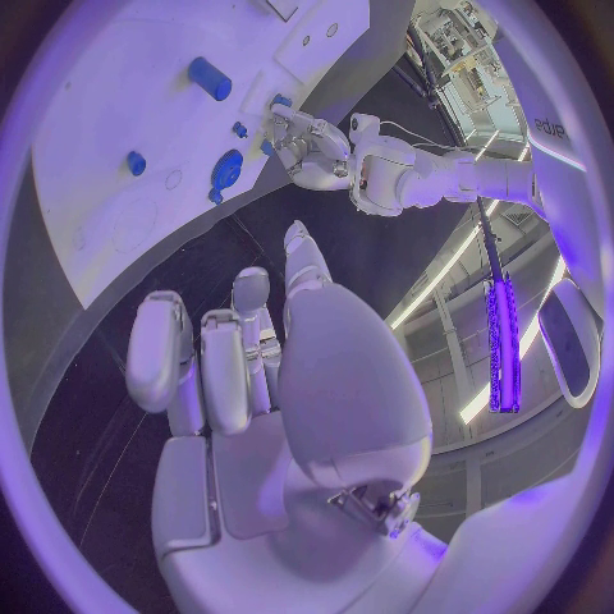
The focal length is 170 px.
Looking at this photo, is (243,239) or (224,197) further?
(243,239)

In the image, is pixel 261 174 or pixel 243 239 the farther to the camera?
pixel 243 239

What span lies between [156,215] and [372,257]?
1.200 m

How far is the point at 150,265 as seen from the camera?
0.696 ft

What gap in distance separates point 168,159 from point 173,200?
0.206ft

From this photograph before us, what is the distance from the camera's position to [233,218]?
0.772 meters

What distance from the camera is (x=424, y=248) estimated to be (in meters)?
1.120

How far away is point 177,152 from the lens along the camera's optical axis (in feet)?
0.409

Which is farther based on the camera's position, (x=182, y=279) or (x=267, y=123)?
(x=182, y=279)

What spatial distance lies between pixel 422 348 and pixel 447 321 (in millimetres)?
622

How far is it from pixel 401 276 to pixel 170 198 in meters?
1.405

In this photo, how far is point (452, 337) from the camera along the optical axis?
1.860 m

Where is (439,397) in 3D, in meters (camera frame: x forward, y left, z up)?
(2.097, -2.222, -1.162)

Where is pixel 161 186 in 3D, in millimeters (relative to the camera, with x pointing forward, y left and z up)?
(137, 157, 109)

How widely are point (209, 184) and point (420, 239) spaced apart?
4.543ft

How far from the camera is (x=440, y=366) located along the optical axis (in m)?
2.234

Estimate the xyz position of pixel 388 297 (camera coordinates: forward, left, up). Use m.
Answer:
(1.268, -0.692, 0.062)

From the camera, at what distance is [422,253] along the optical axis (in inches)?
44.71

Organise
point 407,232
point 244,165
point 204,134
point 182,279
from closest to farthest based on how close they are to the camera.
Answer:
point 204,134
point 244,165
point 182,279
point 407,232

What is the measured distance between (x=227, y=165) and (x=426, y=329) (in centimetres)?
327.0

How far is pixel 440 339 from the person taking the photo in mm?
2300

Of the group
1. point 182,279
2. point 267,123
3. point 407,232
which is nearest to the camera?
point 267,123

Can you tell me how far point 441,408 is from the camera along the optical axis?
198.8 cm
